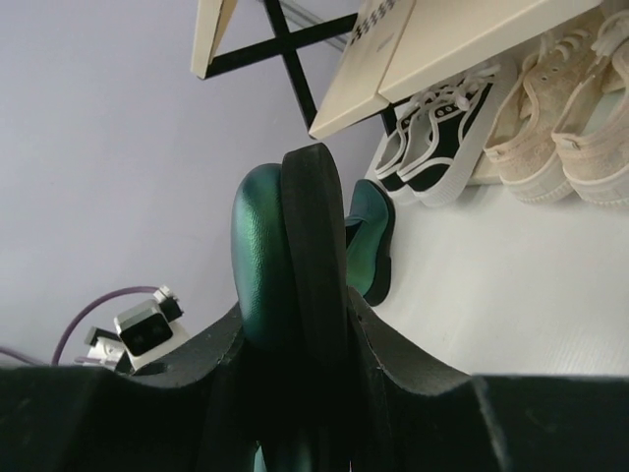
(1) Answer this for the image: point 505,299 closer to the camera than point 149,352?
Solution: No
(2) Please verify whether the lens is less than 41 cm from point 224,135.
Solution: No
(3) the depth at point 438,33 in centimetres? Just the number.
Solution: 34.3
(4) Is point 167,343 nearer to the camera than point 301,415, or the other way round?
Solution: point 301,415
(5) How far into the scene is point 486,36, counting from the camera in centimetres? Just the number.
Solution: 27.6
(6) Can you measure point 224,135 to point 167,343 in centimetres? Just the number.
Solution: 62.1
